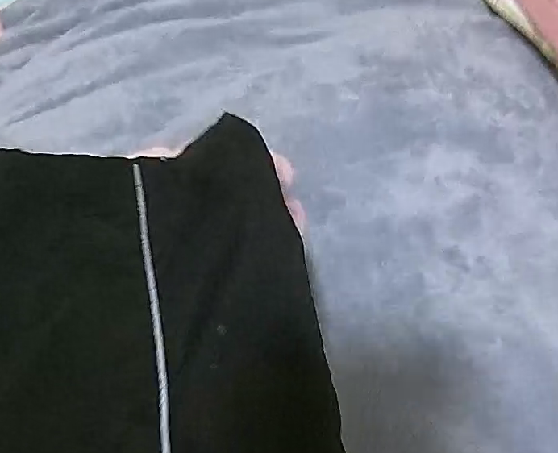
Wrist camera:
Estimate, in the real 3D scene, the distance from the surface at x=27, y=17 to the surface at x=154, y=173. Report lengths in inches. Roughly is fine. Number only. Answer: 14
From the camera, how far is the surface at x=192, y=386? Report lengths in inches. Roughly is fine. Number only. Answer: 8
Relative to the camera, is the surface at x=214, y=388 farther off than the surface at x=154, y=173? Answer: Nope
